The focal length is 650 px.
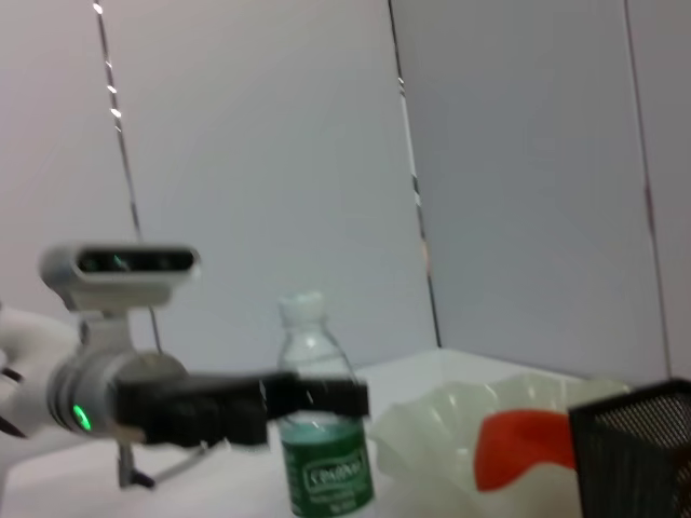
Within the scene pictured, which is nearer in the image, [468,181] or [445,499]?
[445,499]

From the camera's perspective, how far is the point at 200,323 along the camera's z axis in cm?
89.1

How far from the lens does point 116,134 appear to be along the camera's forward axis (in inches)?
33.25

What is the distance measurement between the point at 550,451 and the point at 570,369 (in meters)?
0.34

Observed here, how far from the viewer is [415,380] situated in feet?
2.79

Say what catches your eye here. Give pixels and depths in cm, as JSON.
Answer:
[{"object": "bottle", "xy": [319, 433], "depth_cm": 43.0}, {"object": "plate", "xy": [443, 414], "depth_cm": 57.3}, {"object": "pen holder", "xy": [637, 454], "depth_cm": 28.9}]

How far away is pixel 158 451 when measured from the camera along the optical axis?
2.383ft

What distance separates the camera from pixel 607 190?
2.211 ft

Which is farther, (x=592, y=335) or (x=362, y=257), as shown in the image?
(x=362, y=257)

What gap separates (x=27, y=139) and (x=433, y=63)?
0.53 metres

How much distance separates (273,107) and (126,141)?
203 mm

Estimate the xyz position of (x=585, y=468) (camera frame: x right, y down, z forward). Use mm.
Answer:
(116, 104, 330)

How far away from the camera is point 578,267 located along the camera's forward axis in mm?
730

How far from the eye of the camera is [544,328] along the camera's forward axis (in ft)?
2.61

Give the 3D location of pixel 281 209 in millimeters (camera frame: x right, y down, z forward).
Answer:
(-102, -72, 926)

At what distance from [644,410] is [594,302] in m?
0.38

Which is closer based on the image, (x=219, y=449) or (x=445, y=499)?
(x=445, y=499)

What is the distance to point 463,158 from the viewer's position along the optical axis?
34.76 inches
